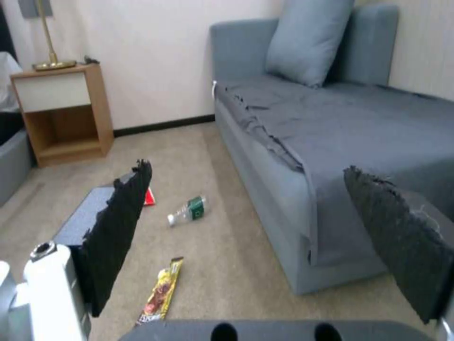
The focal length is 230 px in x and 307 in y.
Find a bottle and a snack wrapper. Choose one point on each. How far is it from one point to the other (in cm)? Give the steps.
Bottle: at (194, 210), depth ~ 95.6 cm
Snack wrapper: at (156, 307), depth ~ 66.1 cm
Gap in the image plane ~ 18.7 cm
Depth gap = 95.6 - 66.1 = 29.5 cm
Distance = sqrt(gap in the image plane**2 + depth gap**2) = sqrt(18.7**2 + 29.5**2) = 34.9 cm
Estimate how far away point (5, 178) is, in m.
1.166
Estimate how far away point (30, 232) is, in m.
0.971
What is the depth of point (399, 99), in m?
0.953
